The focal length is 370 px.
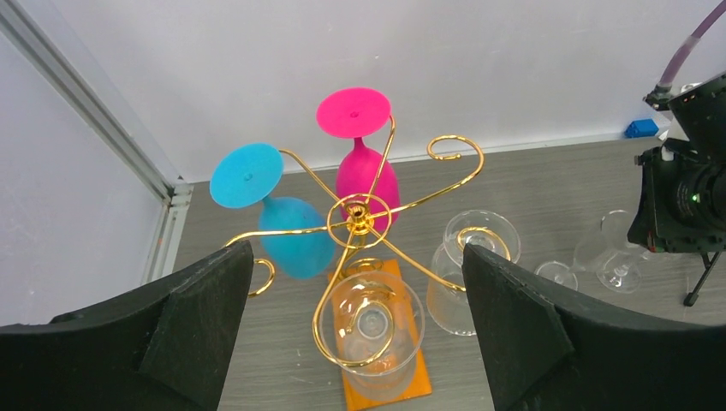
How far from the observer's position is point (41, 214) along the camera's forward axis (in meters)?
0.518

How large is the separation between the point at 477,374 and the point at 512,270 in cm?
49.0

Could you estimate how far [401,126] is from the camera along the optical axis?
2.384ft

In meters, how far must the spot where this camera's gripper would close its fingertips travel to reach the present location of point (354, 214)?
0.166

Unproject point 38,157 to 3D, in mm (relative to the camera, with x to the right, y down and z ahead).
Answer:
(-463, -70, 523)

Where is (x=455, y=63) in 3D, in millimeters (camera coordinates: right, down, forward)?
(157, -241, 622)

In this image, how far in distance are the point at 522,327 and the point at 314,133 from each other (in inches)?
26.29

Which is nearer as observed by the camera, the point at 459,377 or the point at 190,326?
the point at 190,326

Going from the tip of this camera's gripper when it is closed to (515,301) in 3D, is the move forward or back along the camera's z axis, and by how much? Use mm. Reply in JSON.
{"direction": "back", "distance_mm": 50}

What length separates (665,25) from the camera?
1.936 feet

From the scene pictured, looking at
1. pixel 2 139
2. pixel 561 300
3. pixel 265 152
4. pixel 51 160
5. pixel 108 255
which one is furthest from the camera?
pixel 108 255

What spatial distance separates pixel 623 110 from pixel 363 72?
0.537 m

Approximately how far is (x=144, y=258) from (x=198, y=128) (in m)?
0.285

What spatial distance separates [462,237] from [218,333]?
0.666 ft

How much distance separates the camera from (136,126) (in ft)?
2.224

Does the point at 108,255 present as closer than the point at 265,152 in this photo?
No

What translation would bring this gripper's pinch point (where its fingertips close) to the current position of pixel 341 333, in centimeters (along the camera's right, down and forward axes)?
(-1.1, 6.6, 9.6)

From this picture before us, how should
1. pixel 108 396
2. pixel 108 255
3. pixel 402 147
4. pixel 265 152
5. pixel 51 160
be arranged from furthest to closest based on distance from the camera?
1. pixel 402 147
2. pixel 108 255
3. pixel 51 160
4. pixel 265 152
5. pixel 108 396

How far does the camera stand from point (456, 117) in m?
0.721

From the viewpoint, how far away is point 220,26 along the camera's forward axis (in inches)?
21.34

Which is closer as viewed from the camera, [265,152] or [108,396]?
[108,396]

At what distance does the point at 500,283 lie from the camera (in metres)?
0.110

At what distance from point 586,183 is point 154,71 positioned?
0.791 metres

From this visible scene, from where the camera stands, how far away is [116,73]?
0.590 m

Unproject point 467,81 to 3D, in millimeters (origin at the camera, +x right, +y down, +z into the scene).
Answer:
(186, -221, 654)

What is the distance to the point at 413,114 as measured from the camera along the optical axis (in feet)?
2.312

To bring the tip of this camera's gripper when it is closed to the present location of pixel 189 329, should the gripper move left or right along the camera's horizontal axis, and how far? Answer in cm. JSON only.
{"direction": "left", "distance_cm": 4.2}
